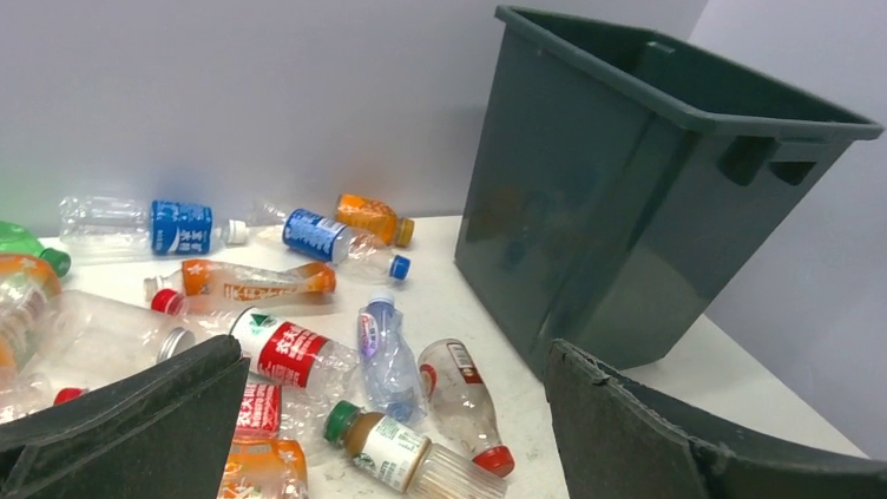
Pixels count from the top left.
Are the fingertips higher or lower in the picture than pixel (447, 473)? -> higher
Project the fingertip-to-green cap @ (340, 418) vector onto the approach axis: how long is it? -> approx. 12.2 cm
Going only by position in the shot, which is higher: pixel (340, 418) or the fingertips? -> the fingertips
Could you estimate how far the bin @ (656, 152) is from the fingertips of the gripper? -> approx. 35.4 cm
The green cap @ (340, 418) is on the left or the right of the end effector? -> left
